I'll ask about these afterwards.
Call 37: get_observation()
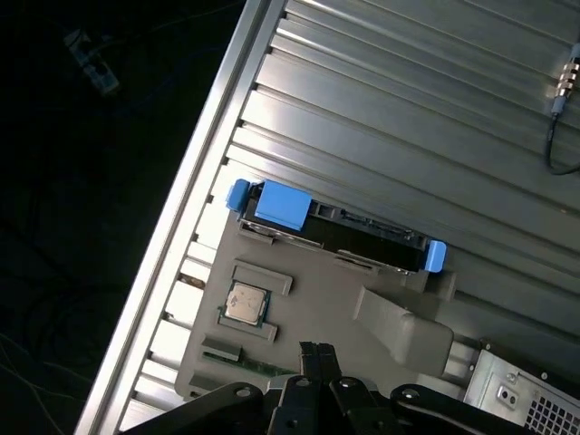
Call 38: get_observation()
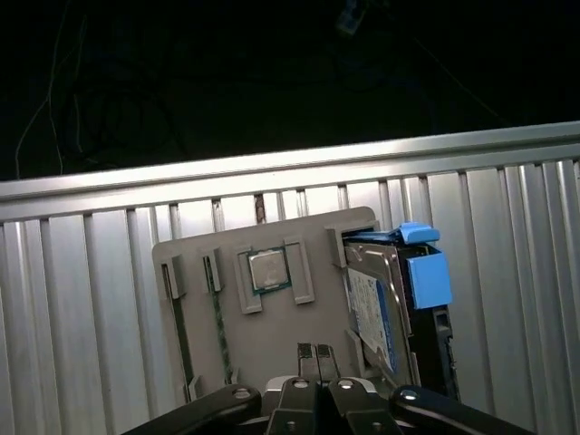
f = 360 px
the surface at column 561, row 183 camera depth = 0.353 metres
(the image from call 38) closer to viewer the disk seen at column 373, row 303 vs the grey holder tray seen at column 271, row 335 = the disk
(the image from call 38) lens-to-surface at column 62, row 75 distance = 1.124 metres
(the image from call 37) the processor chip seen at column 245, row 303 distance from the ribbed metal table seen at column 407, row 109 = 0.247 metres
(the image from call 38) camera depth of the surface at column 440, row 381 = 0.185 metres
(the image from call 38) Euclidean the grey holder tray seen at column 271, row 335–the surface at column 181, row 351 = 0.079 metres
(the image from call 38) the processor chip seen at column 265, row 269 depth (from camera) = 0.320 metres
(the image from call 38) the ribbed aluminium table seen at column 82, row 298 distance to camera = 0.328 metres
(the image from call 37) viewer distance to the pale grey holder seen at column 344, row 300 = 0.340 metres
